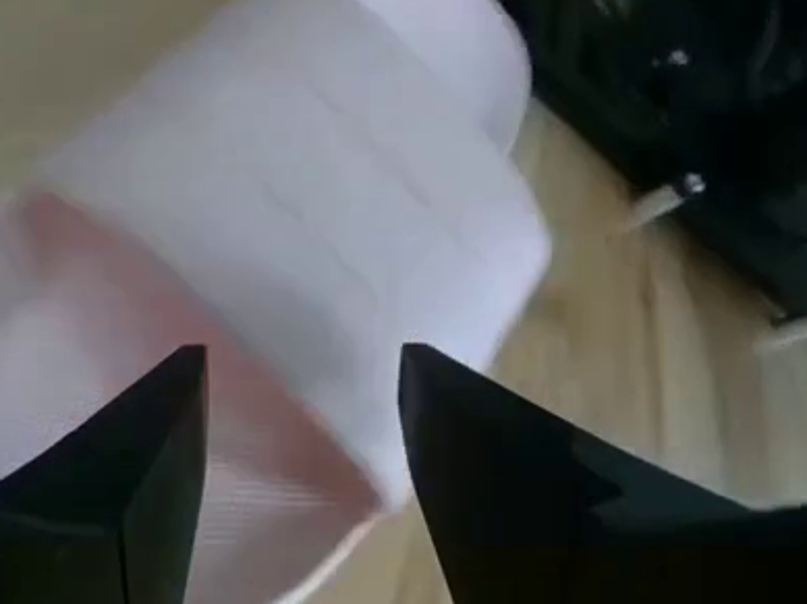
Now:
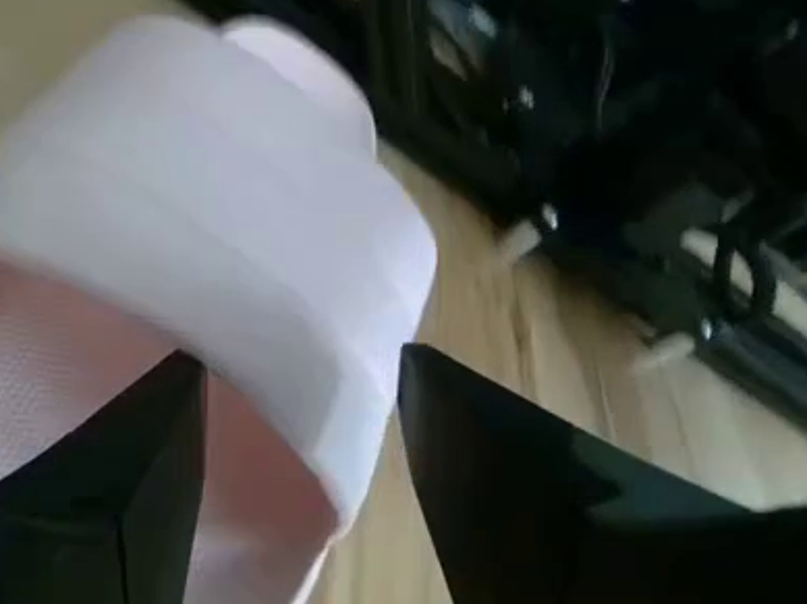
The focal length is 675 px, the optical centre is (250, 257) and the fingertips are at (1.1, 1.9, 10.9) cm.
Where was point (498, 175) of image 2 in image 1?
[642, 131]
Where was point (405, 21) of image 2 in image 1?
out of view
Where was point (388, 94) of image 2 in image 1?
[547, 43]
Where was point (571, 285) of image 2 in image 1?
[701, 254]
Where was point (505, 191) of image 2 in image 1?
[647, 148]
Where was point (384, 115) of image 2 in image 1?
[535, 63]
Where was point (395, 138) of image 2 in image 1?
[541, 87]
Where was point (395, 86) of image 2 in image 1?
[554, 36]
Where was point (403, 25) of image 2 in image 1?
out of view
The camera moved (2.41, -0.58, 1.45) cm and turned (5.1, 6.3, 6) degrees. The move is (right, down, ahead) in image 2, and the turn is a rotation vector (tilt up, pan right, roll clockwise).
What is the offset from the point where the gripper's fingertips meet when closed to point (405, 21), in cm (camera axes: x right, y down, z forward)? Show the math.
Same point in image 1: out of view, so can't triangulate
Depth ≈ 24.8 cm
Right of the camera = (x − centre x) × depth ÷ focal length = (405 − 250) × 24.8 ÷ 675 = 5.7 cm
Down from the camera = (y − centre y) × depth ÷ focal length = (21 − 257) × 24.8 ÷ 675 = -8.7 cm
From the fingertips = (right, down, depth) − fingertips = (5.7, -8.7, 24.8) − (1.1, 1.9, 10.9) = (4.6, -10.6, 13.9) cm
Between the fingers? no
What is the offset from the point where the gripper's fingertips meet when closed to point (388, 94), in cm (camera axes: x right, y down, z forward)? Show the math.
Same point in image 1: (547, 43)
Lens distortion: small
With the camera's turn undone = (547, 43) rotated by (-5.1, -6.3, -6) degrees = (437, 90)
Disparity in x = 437 − 388 = 49 px
Pixels from centre = 437 − 250 = 187 px
Depth = (focal length × move right − pixels from centre × move ahead) ÷ disparity = (675 × 2.41 − 187 × 1.45) ÷ 49 = (1626.75 − 271.15) ÷ 49 = 1355.6 ÷ 49 = 27.7 cm
Right of the camera = (x − centre x) × depth ÷ focal length = (388 − 250) × 27.7 ÷ 675 = 5.7 cm
Down from the camera = (y − centre y) × depth ÷ focal length = (94 − 257) × 27.7 ÷ 675 = -6.7 cm
From the fingertips = (right, down, depth) − fingertips = (5.7, -6.7, 27.7) − (1.1, 1.9, 10.9) = (4.6, -8.6, 16.8) cm
Between the fingers? no
